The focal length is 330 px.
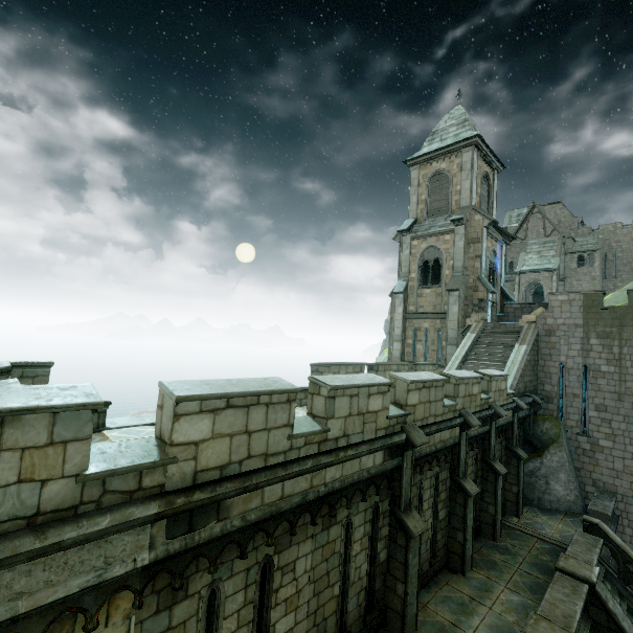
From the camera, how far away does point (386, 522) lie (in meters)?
8.32

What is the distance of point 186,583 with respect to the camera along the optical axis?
4749 millimetres

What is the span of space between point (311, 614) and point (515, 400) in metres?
12.3

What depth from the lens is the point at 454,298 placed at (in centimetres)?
2262

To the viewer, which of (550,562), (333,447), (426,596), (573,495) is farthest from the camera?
(573,495)

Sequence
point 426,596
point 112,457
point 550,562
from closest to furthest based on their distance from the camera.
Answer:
point 112,457 < point 426,596 < point 550,562

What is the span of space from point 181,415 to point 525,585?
39.1 ft

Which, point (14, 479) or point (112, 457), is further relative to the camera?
point (112, 457)

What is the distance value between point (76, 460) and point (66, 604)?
166cm

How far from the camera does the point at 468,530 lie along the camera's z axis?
1048cm

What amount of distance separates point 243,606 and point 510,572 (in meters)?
9.56

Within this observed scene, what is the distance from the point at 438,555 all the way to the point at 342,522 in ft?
17.7

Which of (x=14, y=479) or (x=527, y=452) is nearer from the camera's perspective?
(x=14, y=479)

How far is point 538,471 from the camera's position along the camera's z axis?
1604 centimetres

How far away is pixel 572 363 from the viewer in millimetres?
17792

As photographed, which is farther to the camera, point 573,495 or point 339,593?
point 573,495

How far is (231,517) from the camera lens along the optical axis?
4997 mm

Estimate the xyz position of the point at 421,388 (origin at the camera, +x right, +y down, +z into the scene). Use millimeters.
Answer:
(2816, 1951, 9085)

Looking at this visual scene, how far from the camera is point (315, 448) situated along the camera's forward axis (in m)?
6.23

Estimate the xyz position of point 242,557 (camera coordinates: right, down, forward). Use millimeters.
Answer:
(-1190, 3846, 5331)

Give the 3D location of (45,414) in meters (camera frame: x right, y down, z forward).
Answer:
(-2.84, 1.03, 3.45)

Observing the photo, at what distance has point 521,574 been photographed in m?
10.6

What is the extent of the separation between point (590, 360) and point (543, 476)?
6359mm
